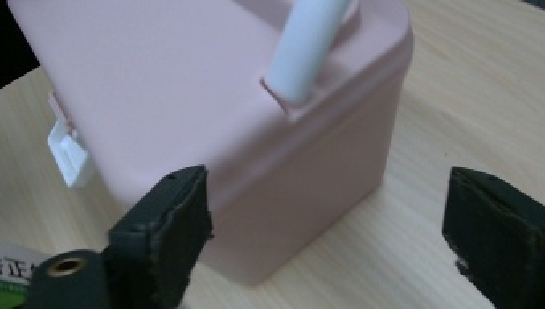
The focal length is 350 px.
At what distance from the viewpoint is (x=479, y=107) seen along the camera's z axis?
0.951ft

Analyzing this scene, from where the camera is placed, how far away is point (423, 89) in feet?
1.021

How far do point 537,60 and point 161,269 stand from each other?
37.0 centimetres

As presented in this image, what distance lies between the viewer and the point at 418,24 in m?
0.356

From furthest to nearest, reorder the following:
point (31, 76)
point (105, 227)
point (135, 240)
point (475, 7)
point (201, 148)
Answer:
point (31, 76), point (475, 7), point (105, 227), point (201, 148), point (135, 240)

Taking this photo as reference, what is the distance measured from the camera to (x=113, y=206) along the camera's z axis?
0.310 metres

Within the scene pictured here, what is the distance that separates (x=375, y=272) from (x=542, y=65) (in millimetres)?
246

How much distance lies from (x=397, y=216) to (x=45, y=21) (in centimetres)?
25.4

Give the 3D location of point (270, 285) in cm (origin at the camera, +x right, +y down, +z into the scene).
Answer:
(-0.1, 9.3, 24.6)

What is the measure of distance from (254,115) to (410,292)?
168 mm

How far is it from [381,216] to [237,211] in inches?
5.29

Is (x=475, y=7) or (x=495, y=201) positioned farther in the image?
(x=475, y=7)

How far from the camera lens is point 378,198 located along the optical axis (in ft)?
0.862

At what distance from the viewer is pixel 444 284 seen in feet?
0.728

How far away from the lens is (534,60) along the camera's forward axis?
12.00 inches

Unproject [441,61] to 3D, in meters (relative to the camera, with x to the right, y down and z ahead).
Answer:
(0.161, -0.088, 0.324)

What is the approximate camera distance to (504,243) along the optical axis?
0.223ft

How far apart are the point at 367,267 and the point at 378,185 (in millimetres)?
65

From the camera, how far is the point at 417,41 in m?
0.343

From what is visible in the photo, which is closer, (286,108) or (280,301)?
(286,108)

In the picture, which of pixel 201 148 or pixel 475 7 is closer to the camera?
pixel 201 148

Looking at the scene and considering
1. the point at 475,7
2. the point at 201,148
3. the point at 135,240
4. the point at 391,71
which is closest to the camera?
the point at 135,240

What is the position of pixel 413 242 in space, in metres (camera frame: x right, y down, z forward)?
(0.101, 0.062, 0.240)
